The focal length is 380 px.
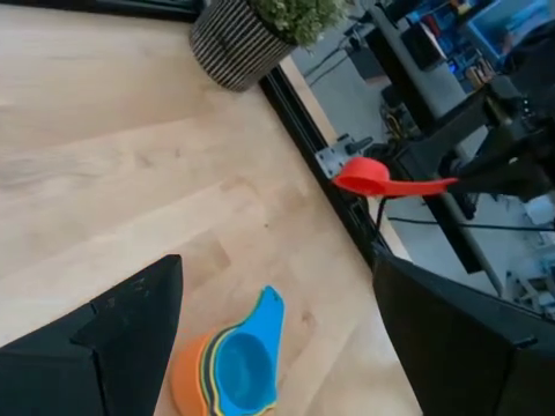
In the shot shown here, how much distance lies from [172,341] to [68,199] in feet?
0.934

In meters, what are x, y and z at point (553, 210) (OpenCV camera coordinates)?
(0.253, 0.003, 0.363)

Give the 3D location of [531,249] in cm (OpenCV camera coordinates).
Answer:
(293.2, 47.9, 455.5)

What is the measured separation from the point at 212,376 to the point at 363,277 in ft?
1.332

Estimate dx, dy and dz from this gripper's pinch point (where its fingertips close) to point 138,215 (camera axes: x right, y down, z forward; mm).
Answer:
(-144, -12, 262)

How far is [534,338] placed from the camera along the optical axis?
0.064 metres

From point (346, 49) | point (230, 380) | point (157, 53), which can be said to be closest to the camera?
point (230, 380)

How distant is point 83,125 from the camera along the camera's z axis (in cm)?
36.7

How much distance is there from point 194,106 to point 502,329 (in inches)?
19.53

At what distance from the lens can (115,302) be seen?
7.2 cm

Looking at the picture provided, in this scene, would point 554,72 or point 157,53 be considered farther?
point 554,72

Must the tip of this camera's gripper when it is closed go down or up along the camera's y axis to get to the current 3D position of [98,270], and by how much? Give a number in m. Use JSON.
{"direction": "down", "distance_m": 0.036}

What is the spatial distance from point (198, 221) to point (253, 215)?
0.099 metres

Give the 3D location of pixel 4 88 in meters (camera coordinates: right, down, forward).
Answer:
(-0.249, -0.109, 0.320)

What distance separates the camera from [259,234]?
498 mm

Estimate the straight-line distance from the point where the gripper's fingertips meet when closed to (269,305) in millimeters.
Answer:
276

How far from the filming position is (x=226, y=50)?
53.3 centimetres

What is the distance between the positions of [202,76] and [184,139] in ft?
0.455

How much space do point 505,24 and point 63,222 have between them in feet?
3.581

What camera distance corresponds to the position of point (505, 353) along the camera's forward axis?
63 mm

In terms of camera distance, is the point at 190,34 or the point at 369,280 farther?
the point at 369,280

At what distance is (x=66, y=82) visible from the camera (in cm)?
37.1

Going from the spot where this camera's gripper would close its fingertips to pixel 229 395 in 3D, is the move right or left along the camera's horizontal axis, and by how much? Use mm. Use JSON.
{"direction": "left", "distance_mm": 40}

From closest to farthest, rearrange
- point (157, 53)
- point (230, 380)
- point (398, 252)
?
point (230, 380) → point (157, 53) → point (398, 252)

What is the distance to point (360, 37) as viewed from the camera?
1033mm

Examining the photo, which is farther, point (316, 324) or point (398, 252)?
point (398, 252)

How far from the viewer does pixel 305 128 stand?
687 mm
